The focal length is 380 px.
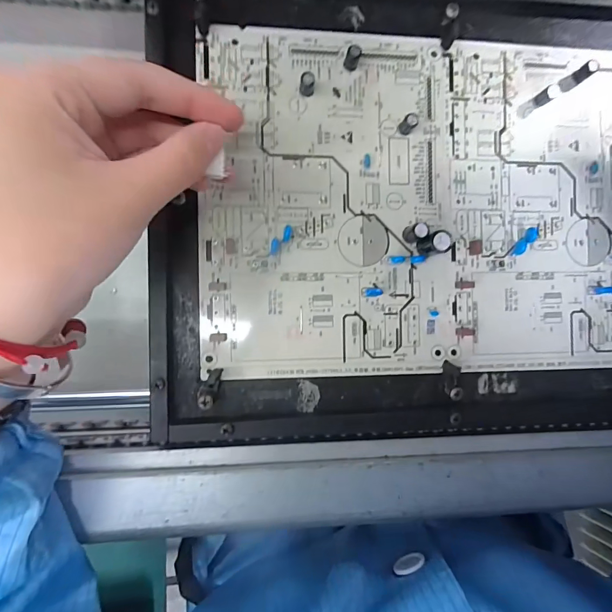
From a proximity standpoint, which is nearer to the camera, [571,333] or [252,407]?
[252,407]

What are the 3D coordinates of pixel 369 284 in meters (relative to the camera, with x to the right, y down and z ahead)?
(0.037, -0.012, 0.220)

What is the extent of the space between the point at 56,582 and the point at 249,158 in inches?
9.02

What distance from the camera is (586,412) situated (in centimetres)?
23.8

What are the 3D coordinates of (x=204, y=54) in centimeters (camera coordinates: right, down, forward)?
(-5.7, -14.1, 21.0)

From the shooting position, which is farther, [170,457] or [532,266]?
[532,266]

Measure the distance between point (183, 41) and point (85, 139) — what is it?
119 mm

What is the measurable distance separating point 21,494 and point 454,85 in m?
0.295

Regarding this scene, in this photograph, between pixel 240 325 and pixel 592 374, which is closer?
pixel 240 325

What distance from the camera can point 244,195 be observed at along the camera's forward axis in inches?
8.34

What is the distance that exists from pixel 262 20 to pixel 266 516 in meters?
0.276

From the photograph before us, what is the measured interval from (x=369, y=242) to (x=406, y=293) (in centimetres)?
3.7

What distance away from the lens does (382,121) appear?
0.221 metres

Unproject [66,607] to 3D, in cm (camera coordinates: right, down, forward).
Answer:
(-12.5, 15.7, 19.6)

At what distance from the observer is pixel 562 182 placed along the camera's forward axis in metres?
0.234

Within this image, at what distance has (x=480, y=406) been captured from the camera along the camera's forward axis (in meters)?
0.225

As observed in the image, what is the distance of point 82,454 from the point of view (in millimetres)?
201

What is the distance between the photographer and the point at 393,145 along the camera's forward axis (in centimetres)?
22.1

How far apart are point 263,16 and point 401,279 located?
0.170 m

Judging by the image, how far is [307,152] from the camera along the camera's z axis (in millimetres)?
216

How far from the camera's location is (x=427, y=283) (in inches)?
8.80
